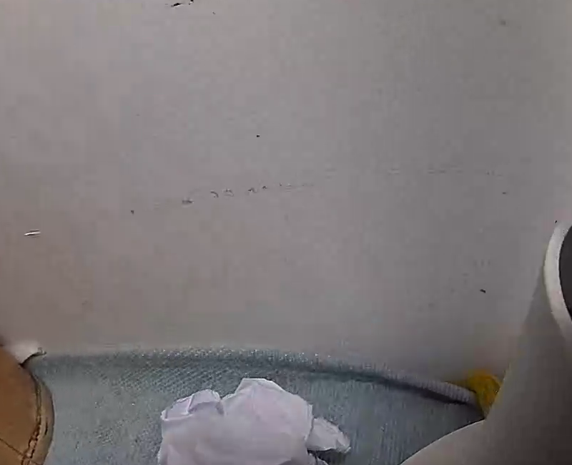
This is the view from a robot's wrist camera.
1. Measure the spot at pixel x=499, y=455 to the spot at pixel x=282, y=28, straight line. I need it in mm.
96 mm.
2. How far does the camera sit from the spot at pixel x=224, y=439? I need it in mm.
103 mm.
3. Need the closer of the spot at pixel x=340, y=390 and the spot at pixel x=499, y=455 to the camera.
The spot at pixel x=499, y=455.
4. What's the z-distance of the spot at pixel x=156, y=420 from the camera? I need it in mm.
167 mm.
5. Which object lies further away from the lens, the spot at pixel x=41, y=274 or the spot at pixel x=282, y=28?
The spot at pixel x=41, y=274.
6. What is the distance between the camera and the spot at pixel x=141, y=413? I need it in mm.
172 mm.
